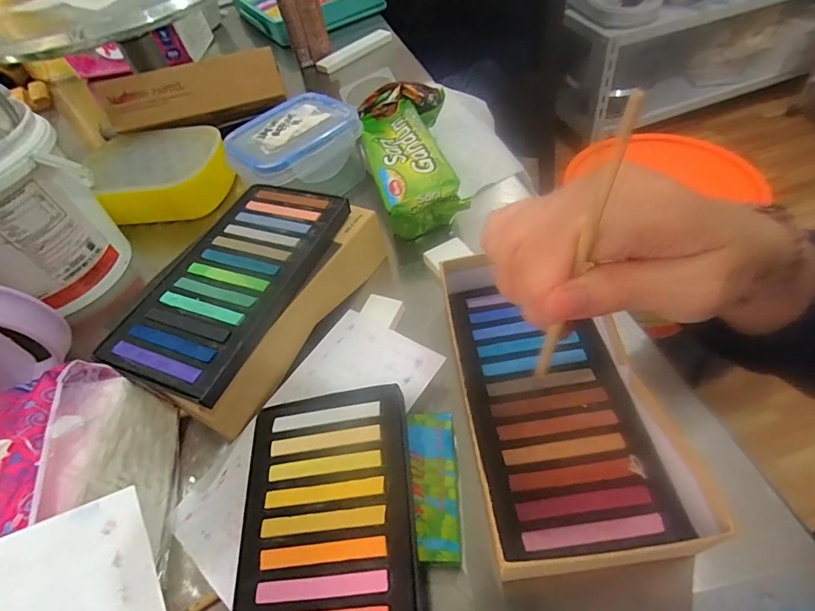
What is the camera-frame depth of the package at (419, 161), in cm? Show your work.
Edges: (391, 82), (426, 233)
Actual size across the line of sight ≈ 12.8 cm
Size in the image = sqrt((426 - 391)^2 + (233 - 82)^2) = 155 px
Focal length ≈ 430 px
Distance = focal length * actual size / size in the image = 430 * 12.8 / 155 = 35.5 cm
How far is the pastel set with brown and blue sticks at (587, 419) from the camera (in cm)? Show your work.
Edges: (481, 254), (547, 576)
Actual size across the line of sight ≈ 17.3 cm
Size in the image = sqrt((547 - 481)^2 + (576 - 254)^2) = 329 px
Distance = focal length * actual size / size in the image = 430 * 17.3 / 329 = 22.6 cm
